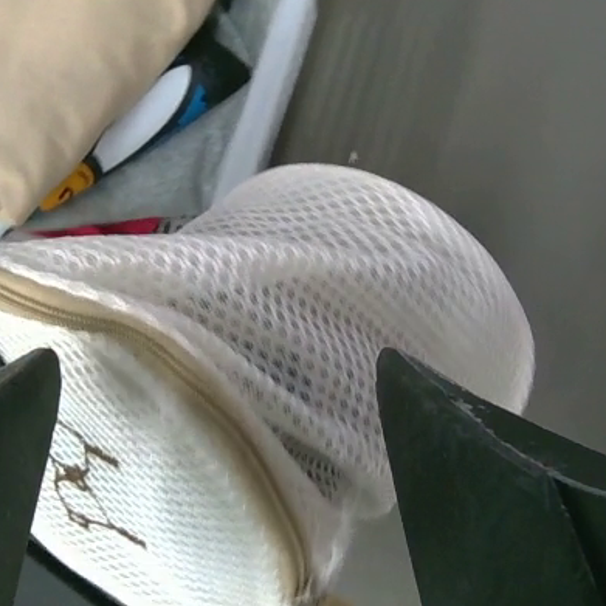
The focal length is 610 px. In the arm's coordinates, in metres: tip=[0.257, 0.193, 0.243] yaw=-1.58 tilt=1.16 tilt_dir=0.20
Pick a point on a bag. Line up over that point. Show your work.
Bag: pixel (247, 351)
Where the gripper would land: (224, 363)
Error right in the image ≈ 0.001 m
Error up in the image ≈ 0.004 m
Image right, in the arm's axes = (cos(yaw), sin(yaw)) = (cos(-1.58), sin(-1.58)) = (-0.009, -1.000)
Image up, in the arm's axes = (-sin(yaw), cos(yaw)) = (1.000, -0.009)
Move = error right × image right + error up × image up = 0.001 × (-0.009, -1.000) + 0.004 × (1.000, -0.009) = (0.004, -0.001) m
Target = tip + move = (0.257, 0.193) + (0.004, -0.001) = (0.261, 0.192) m
Distance to move = √(0.004² + (-0.001)²) = 0.004 m
Lined up before moving (within 0.02 m)? 0.004 < 0.02, so yes
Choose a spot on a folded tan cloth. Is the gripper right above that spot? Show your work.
Folded tan cloth: pixel (47, 42)
Where the gripper would land: (224, 363)
Error right in the image ≈ -0.176 m
Error up in the image ≈ 0.214 m
Image right, in the arm's axes = (cos(yaw), sin(yaw)) = (cos(-1.58), sin(-1.58)) = (-0.009, -1.000)
Image up, in the arm's axes = (-sin(yaw), cos(yaw)) = (1.000, -0.009)
Move = error right × image right + error up × image up = -0.176 × (-0.009, -1.000) + 0.214 × (1.000, -0.009) = (0.216, 0.174) m
Target = tip + move = (0.257, 0.193) + (0.216, 0.174) = (0.473, 0.367) m
Distance to move = √(0.216² + 0.174²) = 0.277 m
Lined up (within 0.02 m)? 0.277 ≥ 0.02, so no
